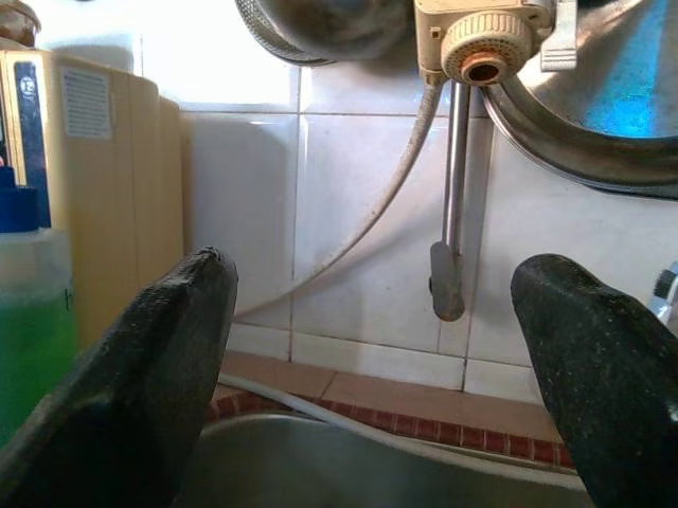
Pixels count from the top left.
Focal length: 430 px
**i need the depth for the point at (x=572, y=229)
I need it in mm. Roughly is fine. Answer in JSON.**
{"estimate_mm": 388}

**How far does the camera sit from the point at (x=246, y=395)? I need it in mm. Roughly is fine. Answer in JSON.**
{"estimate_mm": 410}

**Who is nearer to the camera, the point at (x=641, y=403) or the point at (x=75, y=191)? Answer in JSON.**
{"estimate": "point at (x=641, y=403)"}

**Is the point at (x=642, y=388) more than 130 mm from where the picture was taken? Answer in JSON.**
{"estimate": false}

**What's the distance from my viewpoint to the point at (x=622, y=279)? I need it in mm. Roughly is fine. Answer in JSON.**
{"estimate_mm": 384}

